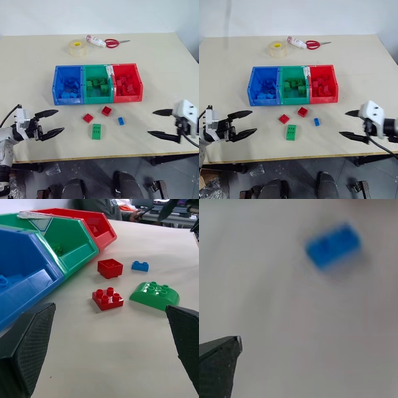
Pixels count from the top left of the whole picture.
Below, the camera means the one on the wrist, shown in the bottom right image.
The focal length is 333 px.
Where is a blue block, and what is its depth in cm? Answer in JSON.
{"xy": [333, 245], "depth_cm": 21.5}
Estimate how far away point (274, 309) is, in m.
0.22
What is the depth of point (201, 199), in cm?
23.4
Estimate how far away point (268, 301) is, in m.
0.22
